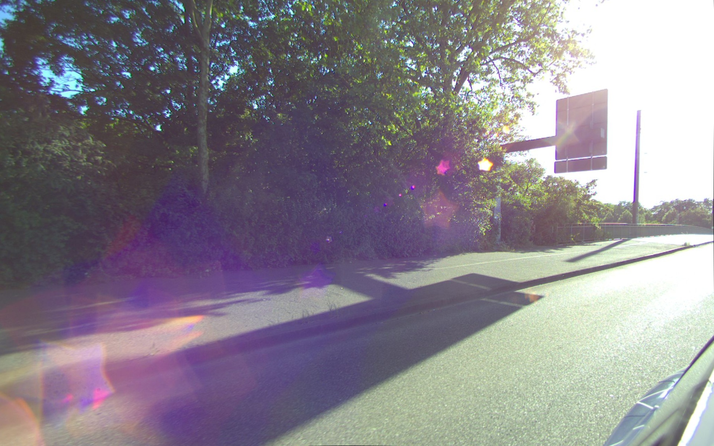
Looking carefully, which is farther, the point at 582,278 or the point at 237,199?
the point at 582,278

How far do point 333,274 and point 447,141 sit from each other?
26.0 ft

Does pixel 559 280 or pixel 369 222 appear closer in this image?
pixel 559 280

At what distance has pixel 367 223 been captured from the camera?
11.3 metres

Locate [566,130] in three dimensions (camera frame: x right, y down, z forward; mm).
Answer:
(8910, -3545, 15361)

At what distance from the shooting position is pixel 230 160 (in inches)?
387

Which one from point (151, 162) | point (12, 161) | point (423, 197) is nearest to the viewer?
point (12, 161)

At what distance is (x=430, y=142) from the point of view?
16.5 m

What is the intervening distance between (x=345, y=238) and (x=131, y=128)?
447 inches

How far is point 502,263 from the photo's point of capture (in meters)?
11.1

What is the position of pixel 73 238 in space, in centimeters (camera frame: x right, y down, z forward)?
(-577, 39, 763)

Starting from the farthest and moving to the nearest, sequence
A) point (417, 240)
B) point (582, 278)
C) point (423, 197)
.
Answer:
1. point (423, 197)
2. point (417, 240)
3. point (582, 278)

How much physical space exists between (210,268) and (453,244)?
29.1 feet

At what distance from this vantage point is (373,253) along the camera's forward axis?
11363mm

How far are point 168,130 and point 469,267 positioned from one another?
406 inches

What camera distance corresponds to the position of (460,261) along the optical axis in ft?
36.7

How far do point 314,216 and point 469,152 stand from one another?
6506mm

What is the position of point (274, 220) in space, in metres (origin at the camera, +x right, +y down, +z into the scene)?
(-1.96, 0.03, 9.28)

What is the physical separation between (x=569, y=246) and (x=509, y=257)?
8.42 metres

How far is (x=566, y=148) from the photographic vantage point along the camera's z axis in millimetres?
15298

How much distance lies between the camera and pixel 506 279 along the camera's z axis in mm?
8501

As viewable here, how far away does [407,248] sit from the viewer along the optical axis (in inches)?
481

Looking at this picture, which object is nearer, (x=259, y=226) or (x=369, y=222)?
(x=259, y=226)
